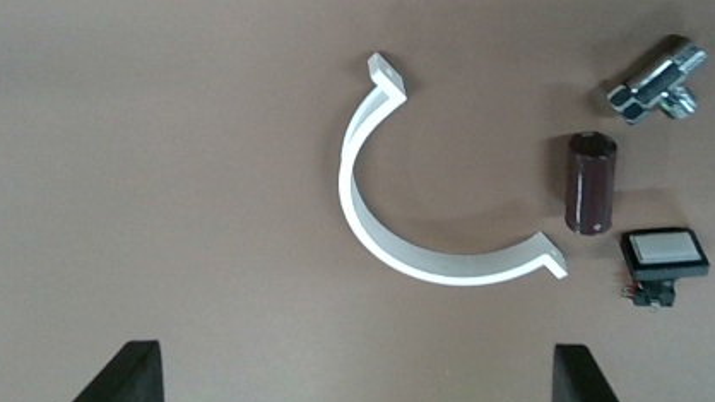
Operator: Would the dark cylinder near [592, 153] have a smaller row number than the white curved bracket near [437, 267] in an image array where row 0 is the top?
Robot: Yes.
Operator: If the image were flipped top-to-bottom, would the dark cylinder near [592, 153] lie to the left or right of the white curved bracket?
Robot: Right.
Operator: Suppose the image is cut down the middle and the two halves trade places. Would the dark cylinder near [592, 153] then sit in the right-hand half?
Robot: No.
